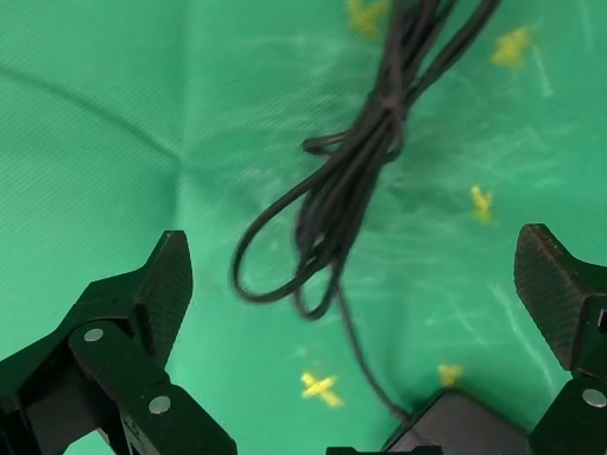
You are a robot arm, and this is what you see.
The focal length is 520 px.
[request] Find the real distance, not the image one, between the mouse at (448, 424) and the spot at pixel (337, 118). (Unit: centimeters) Answer in a sentence.
[reply] distance from the mouse at (448, 424) to the spot at pixel (337, 118) is roughly 16 cm
[request] How far is the mouse at (448, 424) from me, looking through this camera? (Unit: centimeters) Answer in a sentence.
[reply] The distance between the lens and the mouse at (448, 424) is 26 cm.
[request] Which is farther from the spot the photo was taken from, the spot at pixel (291, 373) or the spot at pixel (74, 164)? Answer in a sentence.
[reply] Between the spot at pixel (291, 373) and the spot at pixel (74, 164), the one lying at greater depth is the spot at pixel (291, 373).
